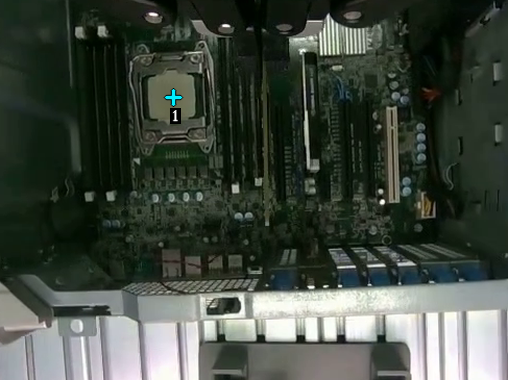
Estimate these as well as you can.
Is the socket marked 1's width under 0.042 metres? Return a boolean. False
